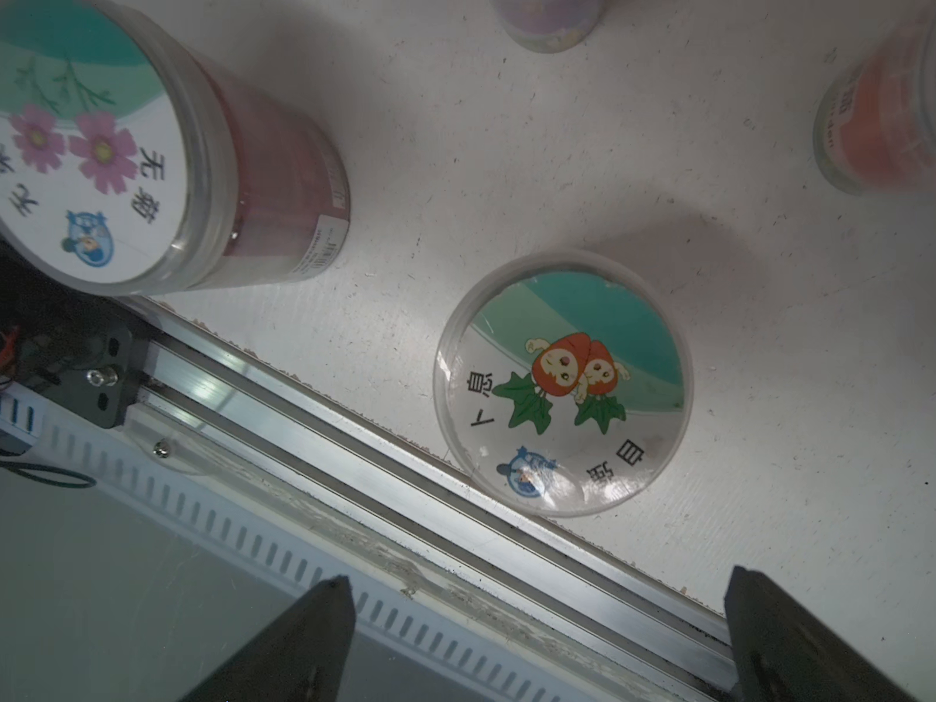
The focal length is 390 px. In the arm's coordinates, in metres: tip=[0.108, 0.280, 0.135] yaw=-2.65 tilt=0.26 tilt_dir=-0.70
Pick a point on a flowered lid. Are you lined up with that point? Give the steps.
Flowered lid: pixel (72, 137)
Going straight down, the gripper lands at: (530, 495)
Error right in the picture: about -0.137 m
Error up in the picture: about 0.106 m
Picture right, in the arm's axes = (cos(yaw), sin(yaw)) = (cos(-2.65), sin(-2.65)) = (-0.882, -0.472)
Picture up, in the arm's axes = (-sin(yaw), cos(yaw)) = (0.472, -0.882)
Move = error right * picture right + error up * picture up = -0.137 * (-0.882, -0.472) + 0.106 * (0.472, -0.882) = (0.171, -0.029) m
Target = tip + move = (0.108, 0.280) + (0.171, -0.029) = (0.279, 0.251) m
Distance to move = sqrt(0.171^2 + (-0.029)^2) = 0.173 m
Lined up (within 0.02 m)? 0.173 >= 0.02, so no
